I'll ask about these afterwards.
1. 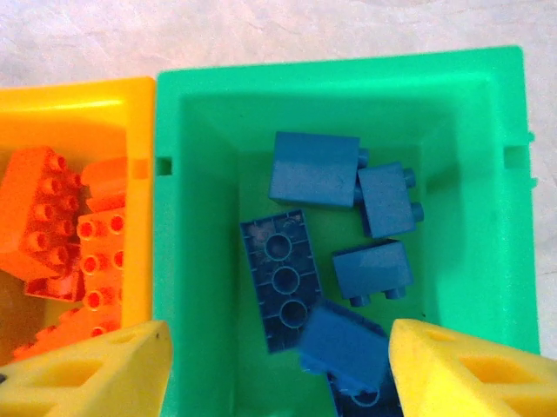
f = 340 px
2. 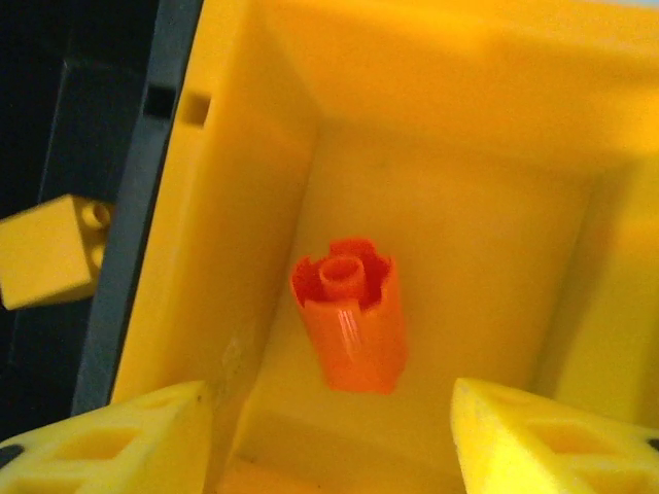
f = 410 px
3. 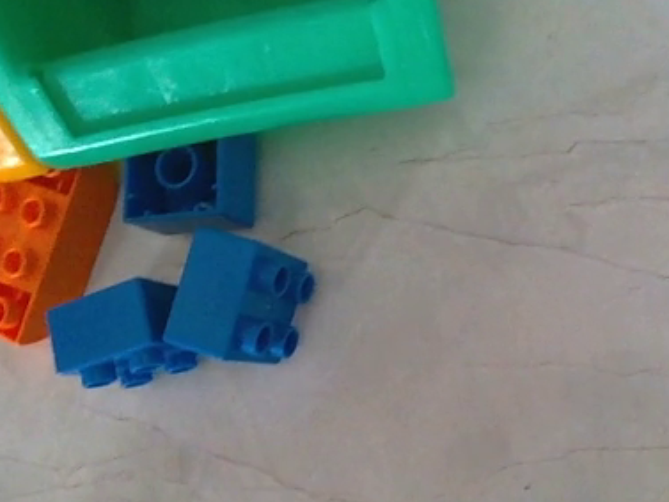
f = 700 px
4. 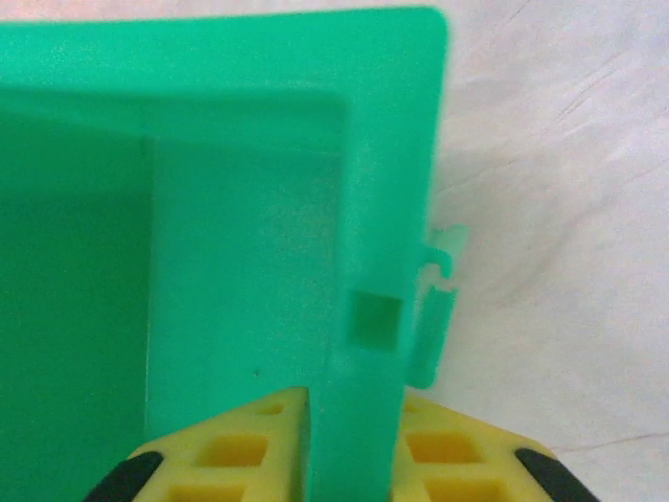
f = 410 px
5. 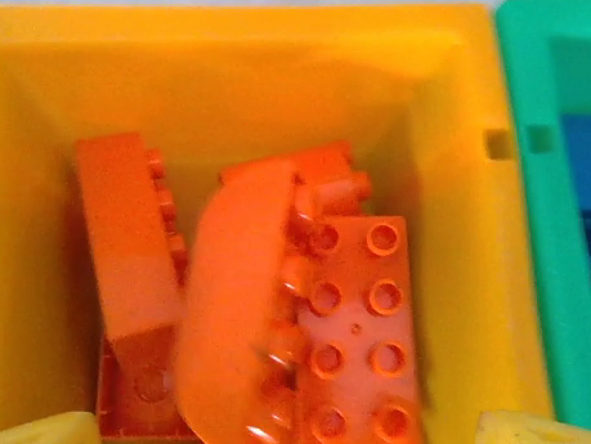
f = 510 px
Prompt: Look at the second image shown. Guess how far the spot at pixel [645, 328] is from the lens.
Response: 3.5 in.

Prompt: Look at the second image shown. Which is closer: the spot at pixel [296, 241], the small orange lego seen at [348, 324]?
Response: The small orange lego seen at [348, 324].

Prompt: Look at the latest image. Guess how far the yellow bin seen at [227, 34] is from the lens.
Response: 4.4 in.

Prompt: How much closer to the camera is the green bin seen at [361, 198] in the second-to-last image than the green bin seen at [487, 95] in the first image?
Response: 2.2 in.

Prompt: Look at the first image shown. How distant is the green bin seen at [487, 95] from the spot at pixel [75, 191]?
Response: 8.0 in.

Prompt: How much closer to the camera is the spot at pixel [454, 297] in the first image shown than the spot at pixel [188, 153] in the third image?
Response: 2.8 in.

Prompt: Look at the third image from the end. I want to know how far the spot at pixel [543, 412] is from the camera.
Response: 6.9 in.

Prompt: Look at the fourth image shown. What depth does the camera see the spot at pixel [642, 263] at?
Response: 4.0 in.

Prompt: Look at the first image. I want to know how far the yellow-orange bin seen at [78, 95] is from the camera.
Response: 5.0 in.

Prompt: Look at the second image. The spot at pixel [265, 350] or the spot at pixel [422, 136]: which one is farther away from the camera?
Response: The spot at pixel [265, 350].

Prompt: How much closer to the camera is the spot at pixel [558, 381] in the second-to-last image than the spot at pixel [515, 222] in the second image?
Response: 1.2 in.

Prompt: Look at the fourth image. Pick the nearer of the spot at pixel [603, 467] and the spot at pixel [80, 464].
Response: The spot at pixel [603, 467].

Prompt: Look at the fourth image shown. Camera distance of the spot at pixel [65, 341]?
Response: 4.8 in.

